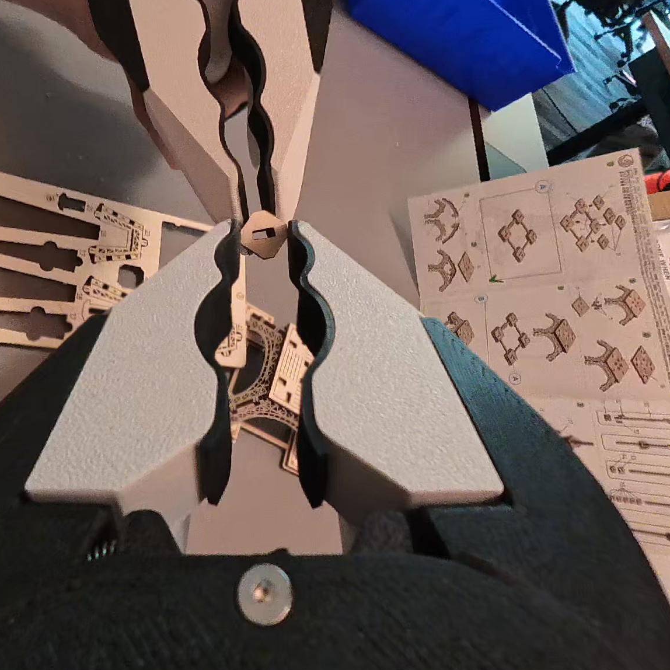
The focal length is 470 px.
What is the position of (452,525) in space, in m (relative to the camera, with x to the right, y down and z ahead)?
(0.014, 0.023, 0.067)

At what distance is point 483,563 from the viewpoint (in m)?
0.064

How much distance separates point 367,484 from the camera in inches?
2.84

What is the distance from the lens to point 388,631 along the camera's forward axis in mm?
53

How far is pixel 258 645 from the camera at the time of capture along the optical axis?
50 millimetres

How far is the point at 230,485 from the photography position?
265mm

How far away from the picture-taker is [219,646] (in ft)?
0.163

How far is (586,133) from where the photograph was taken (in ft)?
7.336

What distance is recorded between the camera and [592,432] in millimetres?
338

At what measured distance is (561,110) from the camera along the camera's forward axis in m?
3.249

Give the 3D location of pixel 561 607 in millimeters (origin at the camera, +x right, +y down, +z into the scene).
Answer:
(24, 29, 62)

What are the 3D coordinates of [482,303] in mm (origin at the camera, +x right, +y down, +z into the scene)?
(111, -31, 394)
